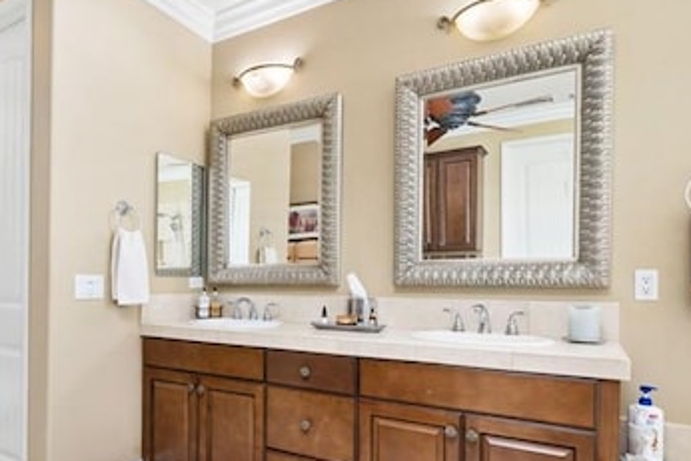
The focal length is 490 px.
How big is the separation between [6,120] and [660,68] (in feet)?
9.31

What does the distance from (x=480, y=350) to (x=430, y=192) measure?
0.90 meters

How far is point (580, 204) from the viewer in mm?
2145

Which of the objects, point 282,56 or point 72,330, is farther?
point 282,56

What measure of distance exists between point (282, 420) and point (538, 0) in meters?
2.04

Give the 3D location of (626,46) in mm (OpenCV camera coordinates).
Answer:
(1015, -677, 2166)

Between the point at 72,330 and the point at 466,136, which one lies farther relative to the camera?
the point at 466,136

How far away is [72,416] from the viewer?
193cm

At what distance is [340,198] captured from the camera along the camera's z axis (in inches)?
101

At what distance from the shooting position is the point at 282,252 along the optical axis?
2670 millimetres

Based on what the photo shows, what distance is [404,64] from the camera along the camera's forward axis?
8.26 ft

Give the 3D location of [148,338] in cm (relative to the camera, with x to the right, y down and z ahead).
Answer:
(-103, 56, 232)

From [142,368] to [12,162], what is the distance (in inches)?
48.6

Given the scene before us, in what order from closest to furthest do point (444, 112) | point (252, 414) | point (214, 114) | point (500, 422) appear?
point (500, 422)
point (252, 414)
point (444, 112)
point (214, 114)

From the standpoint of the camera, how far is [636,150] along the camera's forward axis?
2.11m

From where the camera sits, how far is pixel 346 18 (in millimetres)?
2670

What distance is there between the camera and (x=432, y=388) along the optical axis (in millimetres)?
1768

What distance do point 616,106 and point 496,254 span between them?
695mm

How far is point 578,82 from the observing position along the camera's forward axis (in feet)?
7.24

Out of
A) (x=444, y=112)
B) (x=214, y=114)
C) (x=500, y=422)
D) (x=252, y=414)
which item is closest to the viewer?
(x=500, y=422)

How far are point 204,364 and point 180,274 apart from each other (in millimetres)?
679

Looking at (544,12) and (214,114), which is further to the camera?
(214,114)

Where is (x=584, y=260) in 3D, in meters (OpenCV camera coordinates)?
(0.89, 0.13, 2.11)
